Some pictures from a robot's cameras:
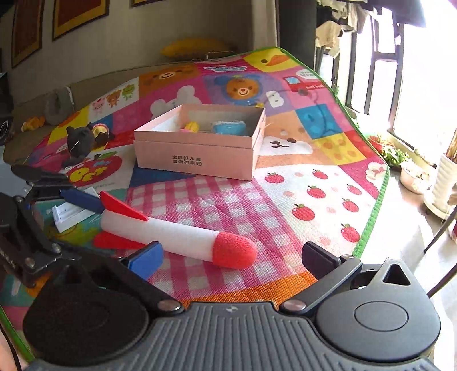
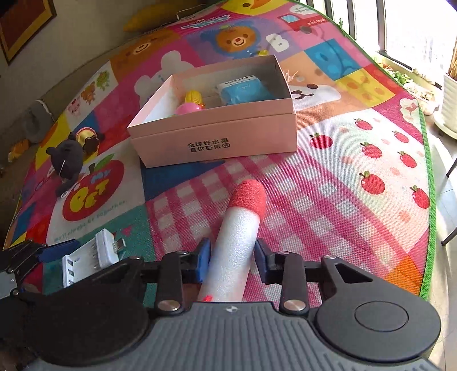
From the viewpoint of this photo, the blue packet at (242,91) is 276 millimeters away.
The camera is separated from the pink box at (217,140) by 232 millimeters.
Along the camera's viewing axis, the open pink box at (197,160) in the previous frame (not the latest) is 311 millimeters out.
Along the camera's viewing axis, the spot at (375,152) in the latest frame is 212 millimeters out.
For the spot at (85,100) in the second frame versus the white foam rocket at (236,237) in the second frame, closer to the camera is the white foam rocket at (236,237) in the second frame.
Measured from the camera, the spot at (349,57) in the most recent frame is 345 millimeters away.
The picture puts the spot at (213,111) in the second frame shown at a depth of 207 millimeters.
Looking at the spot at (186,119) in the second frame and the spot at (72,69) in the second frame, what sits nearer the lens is the spot at (186,119) in the second frame.
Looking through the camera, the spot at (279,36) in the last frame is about 360 millimeters away.
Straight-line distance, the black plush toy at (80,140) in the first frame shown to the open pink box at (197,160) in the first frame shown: 287 millimeters.
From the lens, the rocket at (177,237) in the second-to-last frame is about 181 millimeters away.
